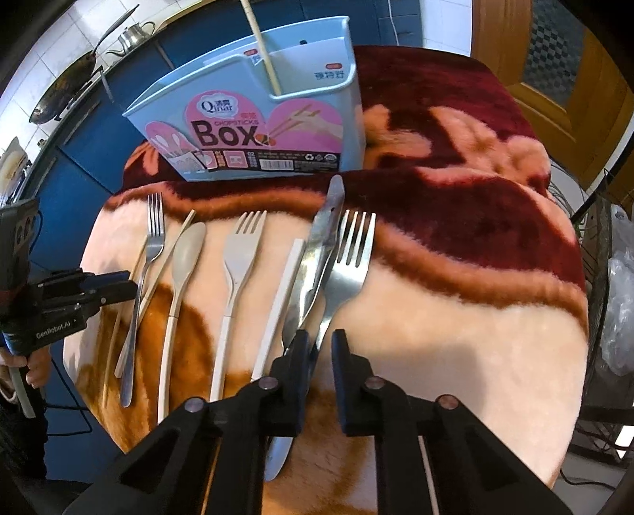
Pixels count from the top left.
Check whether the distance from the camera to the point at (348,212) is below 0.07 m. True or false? false
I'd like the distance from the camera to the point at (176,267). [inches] 6.6 in
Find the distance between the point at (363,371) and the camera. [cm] 8.8 cm
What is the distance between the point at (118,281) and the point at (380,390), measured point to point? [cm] 22.8 cm
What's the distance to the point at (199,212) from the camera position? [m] 0.189 m
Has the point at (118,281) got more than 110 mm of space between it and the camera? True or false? true
